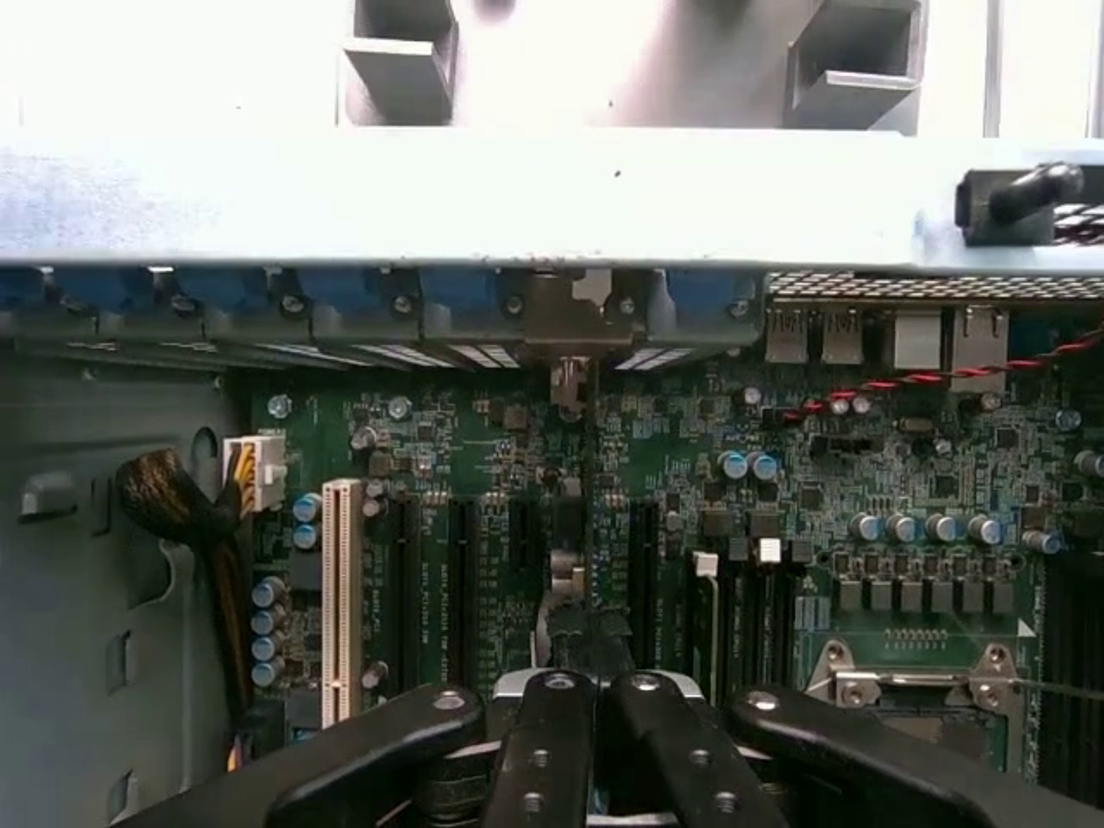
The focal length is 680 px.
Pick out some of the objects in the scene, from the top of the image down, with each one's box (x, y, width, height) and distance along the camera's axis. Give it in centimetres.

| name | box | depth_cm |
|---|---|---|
| red and black wire | [783, 321, 321, 102] | 18.5 |
| green computer motherboard | [250, 357, 833, 421] | 21.5 |
| white expansion slot | [321, 480, 43, 248] | 22.1 |

